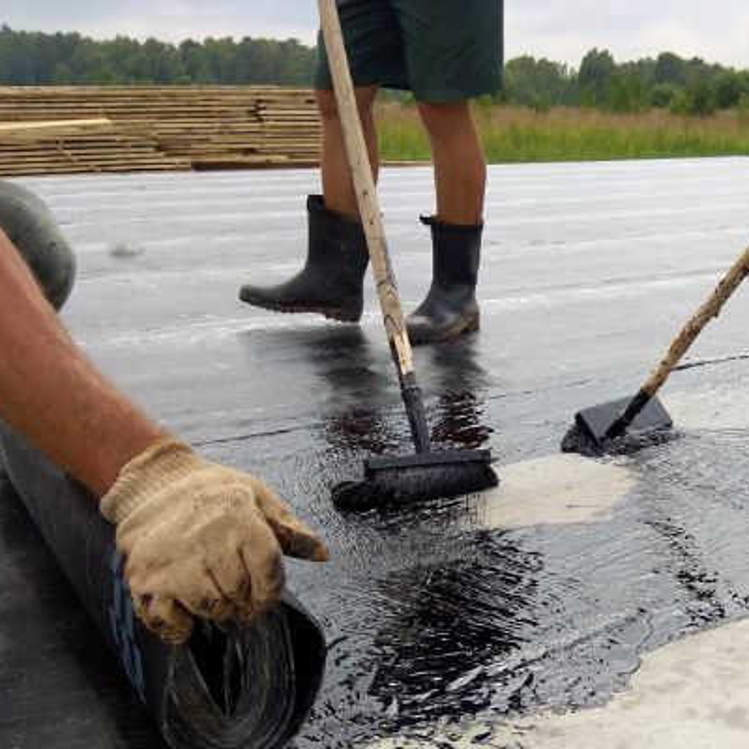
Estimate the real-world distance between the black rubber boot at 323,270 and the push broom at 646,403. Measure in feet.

3.9 feet.

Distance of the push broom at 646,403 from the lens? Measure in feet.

10.1 feet.

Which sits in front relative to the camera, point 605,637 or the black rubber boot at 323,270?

Point 605,637.

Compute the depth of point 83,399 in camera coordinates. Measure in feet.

6.5 feet.

